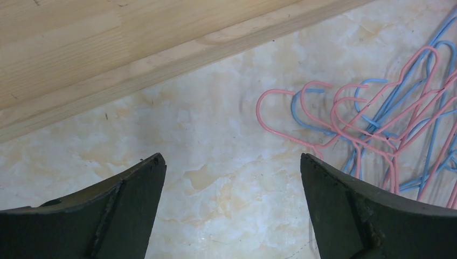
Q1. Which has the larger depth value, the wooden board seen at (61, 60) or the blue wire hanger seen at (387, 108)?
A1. the blue wire hanger

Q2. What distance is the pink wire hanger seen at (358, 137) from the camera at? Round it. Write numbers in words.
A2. thirty-two centimetres

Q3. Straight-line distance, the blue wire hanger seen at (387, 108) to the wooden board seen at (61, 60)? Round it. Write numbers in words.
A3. forty-three centimetres

